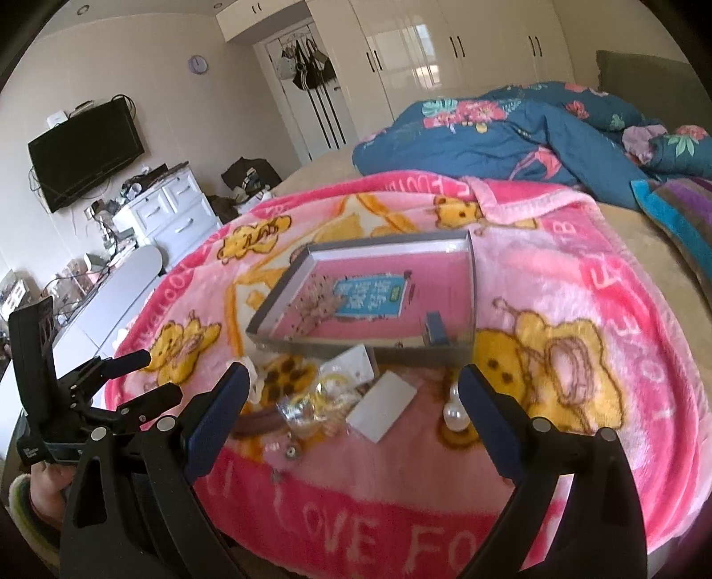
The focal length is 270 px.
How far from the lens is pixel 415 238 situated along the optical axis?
17.36 inches

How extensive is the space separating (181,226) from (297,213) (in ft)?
3.568

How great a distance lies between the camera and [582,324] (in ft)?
0.803

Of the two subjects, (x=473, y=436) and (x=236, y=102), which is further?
(x=236, y=102)

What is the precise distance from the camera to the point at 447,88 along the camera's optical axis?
1887 millimetres

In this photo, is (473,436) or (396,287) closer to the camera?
(473,436)

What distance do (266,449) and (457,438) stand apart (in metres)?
0.185

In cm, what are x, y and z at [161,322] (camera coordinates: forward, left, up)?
(53.3, 45.9, -7.1)

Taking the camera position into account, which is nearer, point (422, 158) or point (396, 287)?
point (396, 287)

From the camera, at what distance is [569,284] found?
0.948 feet

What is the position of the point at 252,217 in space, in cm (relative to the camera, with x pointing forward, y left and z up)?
(78.8, 31.5, 23.5)

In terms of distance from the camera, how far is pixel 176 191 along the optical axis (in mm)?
1315

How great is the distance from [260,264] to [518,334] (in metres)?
0.527

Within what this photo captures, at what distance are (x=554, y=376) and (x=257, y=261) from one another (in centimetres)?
60.6

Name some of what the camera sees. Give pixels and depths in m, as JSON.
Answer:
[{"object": "small dark blue box", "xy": [435, 330], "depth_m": 0.284}]

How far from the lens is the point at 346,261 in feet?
1.642

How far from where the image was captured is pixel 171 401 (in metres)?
0.153

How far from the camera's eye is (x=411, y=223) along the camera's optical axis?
1.728 feet
